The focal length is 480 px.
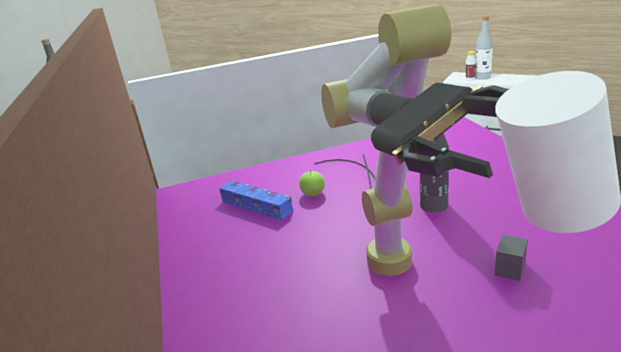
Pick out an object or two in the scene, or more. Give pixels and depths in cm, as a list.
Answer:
- block (510, 257): 79.7 cm
- box (257, 199): 108.5 cm
- mug (561, 150): 36.5 cm

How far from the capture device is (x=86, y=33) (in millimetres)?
774

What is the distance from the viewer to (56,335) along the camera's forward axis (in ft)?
1.10

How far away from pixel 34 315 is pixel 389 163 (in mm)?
528

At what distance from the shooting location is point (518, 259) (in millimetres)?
792

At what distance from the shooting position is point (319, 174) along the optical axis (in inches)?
44.50

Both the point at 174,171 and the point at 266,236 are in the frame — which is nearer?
the point at 266,236

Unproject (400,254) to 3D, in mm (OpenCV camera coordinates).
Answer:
(159, 139, 856)

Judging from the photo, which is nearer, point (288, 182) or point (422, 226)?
point (422, 226)

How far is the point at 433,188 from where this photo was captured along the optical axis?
99.7 centimetres

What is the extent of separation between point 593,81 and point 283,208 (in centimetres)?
75.8

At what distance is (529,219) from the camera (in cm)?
43.8

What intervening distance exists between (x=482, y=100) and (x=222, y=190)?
758 millimetres

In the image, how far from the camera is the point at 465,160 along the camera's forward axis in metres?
0.45

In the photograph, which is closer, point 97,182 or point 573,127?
point 573,127

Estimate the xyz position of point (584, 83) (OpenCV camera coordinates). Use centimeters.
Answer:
(21.4, -7.2, 37.7)

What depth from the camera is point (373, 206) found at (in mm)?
799

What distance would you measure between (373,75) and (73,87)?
1.215 ft
